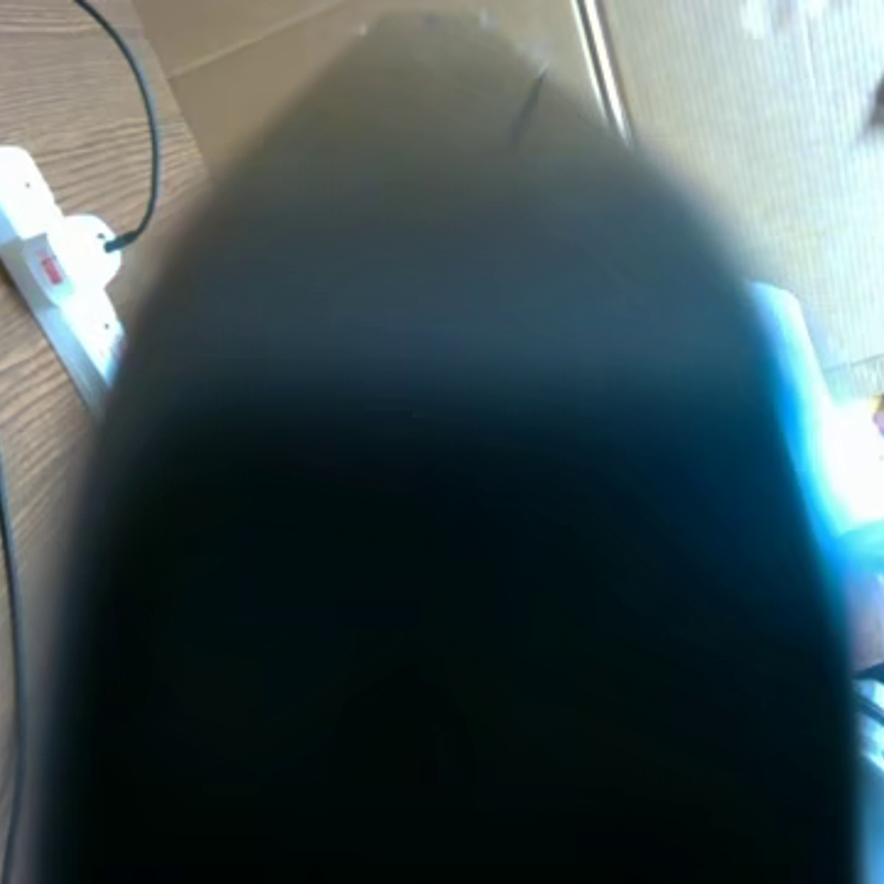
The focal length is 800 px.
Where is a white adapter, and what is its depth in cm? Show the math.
Location: (57, 259)
Edges: (22, 292), (110, 239)
Apparent size = sqrt((110 - 22)**2 + (292 - 239)**2) = 103 px
Physical size ~ 6.8 cm
Distance from the camera = focal length * physical size / apparent size = 800 * 6.8 / 103 = 52.8 cm
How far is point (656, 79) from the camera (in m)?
0.815
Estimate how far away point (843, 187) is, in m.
0.845
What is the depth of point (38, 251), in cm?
51.3
